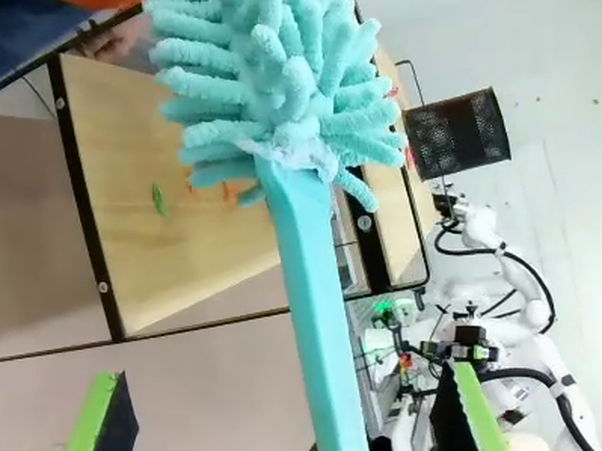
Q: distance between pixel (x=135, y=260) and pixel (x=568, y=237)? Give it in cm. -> around 379.7 cm
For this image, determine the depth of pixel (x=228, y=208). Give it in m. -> around 0.526 m
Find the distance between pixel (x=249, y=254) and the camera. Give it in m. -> around 0.551 m
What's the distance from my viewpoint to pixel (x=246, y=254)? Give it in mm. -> around 541 mm
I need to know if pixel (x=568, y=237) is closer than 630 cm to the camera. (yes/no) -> yes
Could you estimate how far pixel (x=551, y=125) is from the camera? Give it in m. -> around 3.567 m
